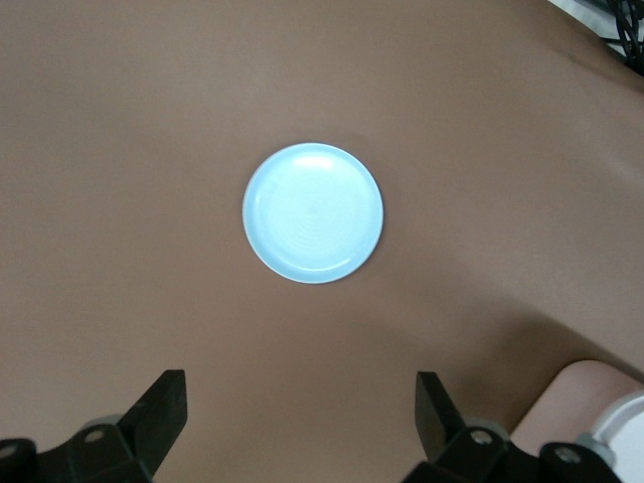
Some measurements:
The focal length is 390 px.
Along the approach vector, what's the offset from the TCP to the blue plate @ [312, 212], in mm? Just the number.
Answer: 379
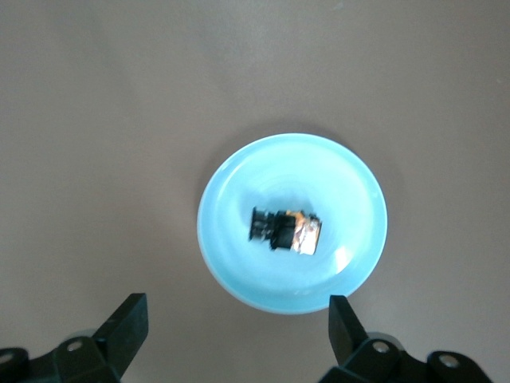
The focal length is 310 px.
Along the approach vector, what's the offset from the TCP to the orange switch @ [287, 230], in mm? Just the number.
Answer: 137
